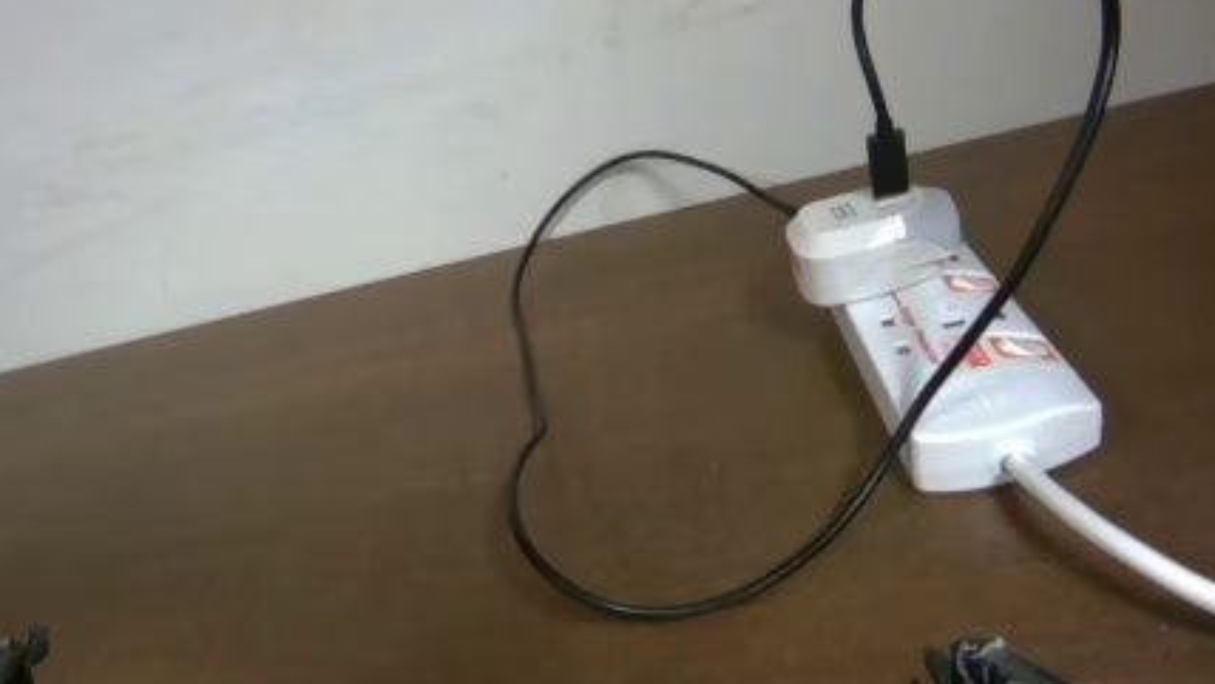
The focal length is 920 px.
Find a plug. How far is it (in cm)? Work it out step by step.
Location: (870, 242)
Edges: (794, 260), (957, 222)
Size in the image = √((957 - 794)² + (260 - 222)²) = 167 px
Actual size ≈ 6.8 cm
Distance = focal length × actual size / size in the image = 920 × 6.8 / 167 = 37.5 cm
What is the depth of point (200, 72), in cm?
58.3
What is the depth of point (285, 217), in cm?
62.6
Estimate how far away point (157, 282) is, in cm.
66.3
